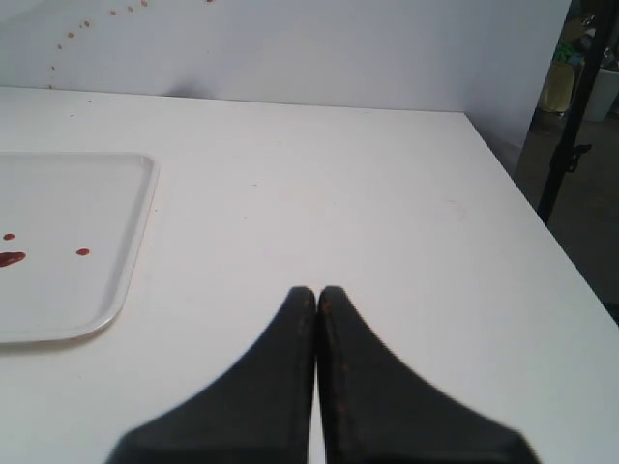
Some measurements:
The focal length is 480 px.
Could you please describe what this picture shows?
A dark gripper points over a mostly bare white surface, with a shallow white tray holding a few red spots at the left and a dark pole at the right.
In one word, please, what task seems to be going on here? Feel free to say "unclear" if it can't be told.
Unclear
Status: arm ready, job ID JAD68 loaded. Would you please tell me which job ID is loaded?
The loaded job ID is JAD68.
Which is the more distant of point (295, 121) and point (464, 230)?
Point (295, 121) is more distant.
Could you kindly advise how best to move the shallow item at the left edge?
Keep it level, holding its rim.
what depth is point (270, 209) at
About 478mm from the camera.
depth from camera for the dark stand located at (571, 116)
It's about 744mm away.
